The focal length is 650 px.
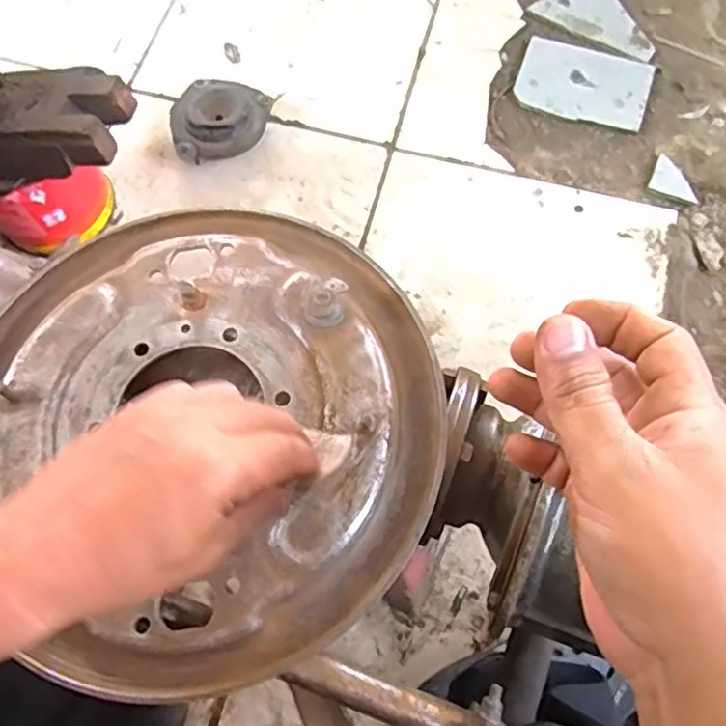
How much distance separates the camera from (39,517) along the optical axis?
24.9cm

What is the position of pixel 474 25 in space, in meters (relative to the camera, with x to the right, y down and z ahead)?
(0.171, -0.518, 0.992)

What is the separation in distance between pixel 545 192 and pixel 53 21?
2.552 ft

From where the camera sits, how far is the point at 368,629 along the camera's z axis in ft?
2.232

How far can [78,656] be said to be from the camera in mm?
347

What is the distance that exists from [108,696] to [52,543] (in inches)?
5.51

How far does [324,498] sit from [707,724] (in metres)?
0.218

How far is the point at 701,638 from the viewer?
0.188 metres

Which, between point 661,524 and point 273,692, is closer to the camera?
point 661,524

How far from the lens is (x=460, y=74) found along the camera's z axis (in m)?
0.959

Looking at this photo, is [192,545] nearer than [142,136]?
Yes

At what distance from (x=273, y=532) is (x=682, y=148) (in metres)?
0.841

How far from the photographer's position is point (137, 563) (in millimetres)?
253

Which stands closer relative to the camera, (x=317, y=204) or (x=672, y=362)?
(x=672, y=362)

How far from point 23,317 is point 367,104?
65.5cm

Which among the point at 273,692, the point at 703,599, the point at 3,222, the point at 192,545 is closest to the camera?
the point at 703,599

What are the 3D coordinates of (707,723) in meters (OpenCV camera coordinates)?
(0.100, 0.105, 0.188)

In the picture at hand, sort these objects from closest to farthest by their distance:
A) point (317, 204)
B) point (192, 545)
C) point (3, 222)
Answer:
point (192, 545) → point (3, 222) → point (317, 204)

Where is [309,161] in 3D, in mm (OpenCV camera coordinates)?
(-75, -284, 910)

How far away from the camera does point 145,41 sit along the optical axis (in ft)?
3.223

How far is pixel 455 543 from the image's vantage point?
28.15 inches

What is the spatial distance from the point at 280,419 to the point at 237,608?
0.115 metres

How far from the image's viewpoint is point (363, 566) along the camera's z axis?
366 mm
